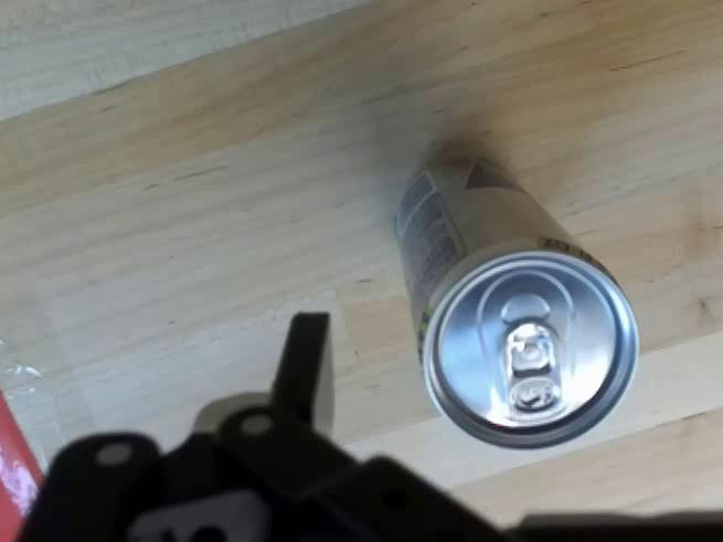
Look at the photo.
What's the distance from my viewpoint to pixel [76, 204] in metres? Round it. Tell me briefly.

Roughly 0.29 metres from the viewpoint.

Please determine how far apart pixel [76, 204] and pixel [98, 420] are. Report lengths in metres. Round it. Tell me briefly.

Roughly 0.09 metres.

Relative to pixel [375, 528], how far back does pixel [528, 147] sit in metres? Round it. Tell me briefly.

Something like 0.21 metres.

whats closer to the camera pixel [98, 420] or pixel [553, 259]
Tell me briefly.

I'd say pixel [553, 259].

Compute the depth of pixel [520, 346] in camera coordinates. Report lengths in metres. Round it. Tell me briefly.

It's 0.19 metres away.

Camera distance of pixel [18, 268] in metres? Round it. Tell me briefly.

Around 0.30 metres.

